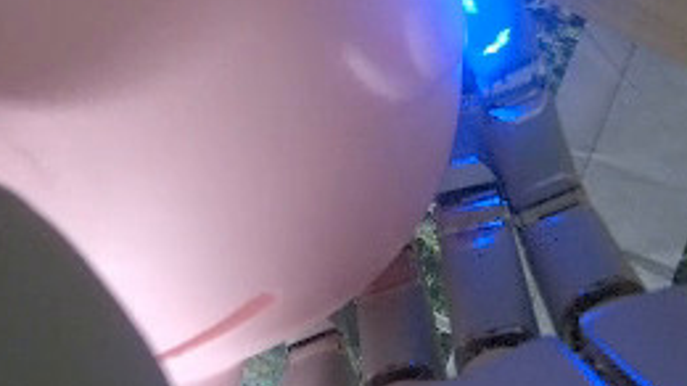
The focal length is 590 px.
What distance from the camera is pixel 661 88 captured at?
0.514m

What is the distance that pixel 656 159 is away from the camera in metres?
0.509

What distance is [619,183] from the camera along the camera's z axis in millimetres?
511

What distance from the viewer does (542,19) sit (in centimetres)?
53.6
